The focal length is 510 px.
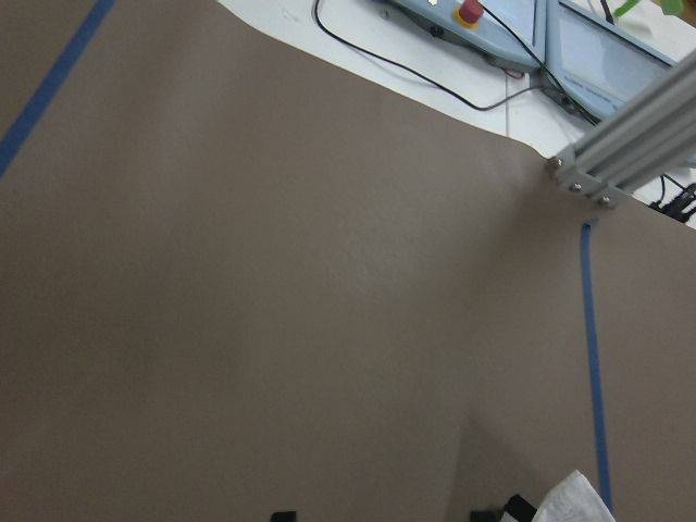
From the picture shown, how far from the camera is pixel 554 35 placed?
702mm

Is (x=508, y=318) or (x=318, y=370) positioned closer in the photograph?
(x=318, y=370)

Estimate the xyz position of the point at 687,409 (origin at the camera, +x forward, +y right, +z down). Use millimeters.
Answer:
(390, 263, 113)

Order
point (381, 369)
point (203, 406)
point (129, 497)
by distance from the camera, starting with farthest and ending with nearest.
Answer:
point (381, 369), point (203, 406), point (129, 497)

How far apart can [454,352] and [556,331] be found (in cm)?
9.5

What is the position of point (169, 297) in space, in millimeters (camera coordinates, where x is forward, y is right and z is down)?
(268, -95, 18)

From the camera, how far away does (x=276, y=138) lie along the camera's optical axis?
0.341 meters

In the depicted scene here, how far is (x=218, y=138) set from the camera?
0.322m

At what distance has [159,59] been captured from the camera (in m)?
0.330

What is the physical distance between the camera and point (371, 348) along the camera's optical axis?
0.991ft

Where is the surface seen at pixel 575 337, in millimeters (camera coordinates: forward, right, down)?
(373, 168, 54)

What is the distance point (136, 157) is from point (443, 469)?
0.825 feet

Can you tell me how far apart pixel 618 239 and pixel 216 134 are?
0.348m

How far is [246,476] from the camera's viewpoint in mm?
246

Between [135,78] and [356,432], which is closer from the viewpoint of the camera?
[356,432]

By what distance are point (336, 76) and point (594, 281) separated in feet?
0.859

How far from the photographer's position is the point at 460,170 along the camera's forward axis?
0.400m

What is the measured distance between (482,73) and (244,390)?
55.3 cm

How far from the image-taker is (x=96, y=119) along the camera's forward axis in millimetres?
294

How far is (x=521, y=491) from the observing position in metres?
0.301

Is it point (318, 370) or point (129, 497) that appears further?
point (318, 370)

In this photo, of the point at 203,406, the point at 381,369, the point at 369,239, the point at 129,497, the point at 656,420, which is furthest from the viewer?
the point at 656,420

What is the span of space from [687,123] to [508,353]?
209 mm
